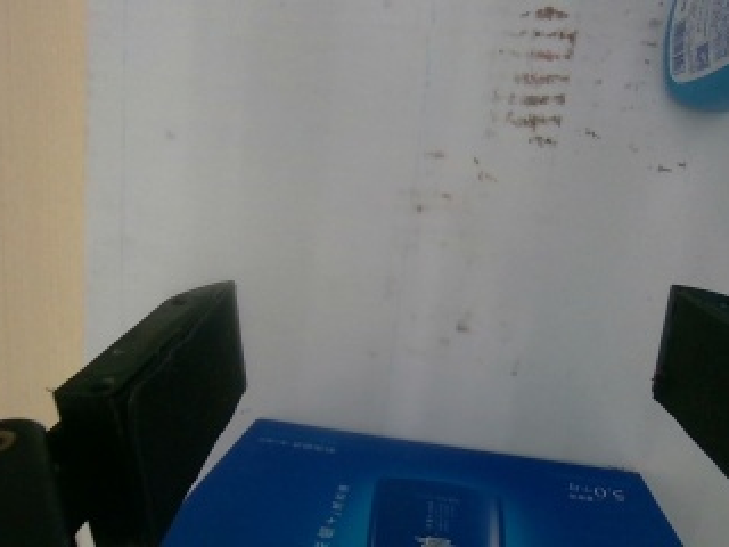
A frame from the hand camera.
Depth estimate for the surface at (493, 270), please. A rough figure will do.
Approx. 11 inches.
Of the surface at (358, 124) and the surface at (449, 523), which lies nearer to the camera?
The surface at (449, 523).
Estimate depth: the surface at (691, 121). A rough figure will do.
Approx. 10 inches.
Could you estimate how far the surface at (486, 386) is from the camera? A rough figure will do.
Approx. 12 inches.
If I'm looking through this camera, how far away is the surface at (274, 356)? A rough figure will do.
Approx. 13 inches.
